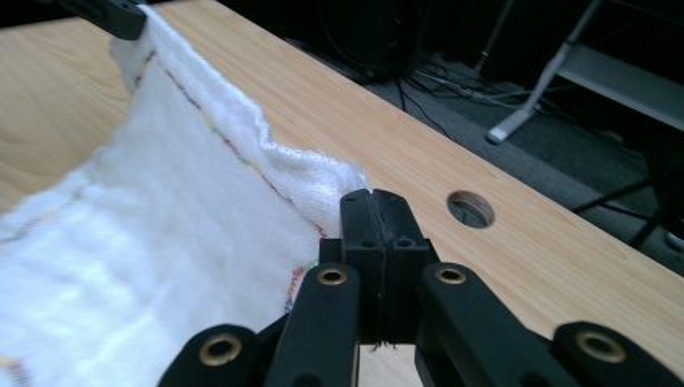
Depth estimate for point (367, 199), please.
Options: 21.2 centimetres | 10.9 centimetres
10.9 centimetres
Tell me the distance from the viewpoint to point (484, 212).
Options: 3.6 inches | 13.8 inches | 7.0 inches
13.8 inches
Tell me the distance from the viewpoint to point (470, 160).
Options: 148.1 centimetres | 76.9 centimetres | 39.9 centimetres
39.9 centimetres
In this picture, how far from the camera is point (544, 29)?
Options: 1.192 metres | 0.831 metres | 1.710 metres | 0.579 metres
1.710 metres
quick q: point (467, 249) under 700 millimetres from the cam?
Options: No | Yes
Yes
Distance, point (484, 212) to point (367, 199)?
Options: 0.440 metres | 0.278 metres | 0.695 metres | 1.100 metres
0.278 metres
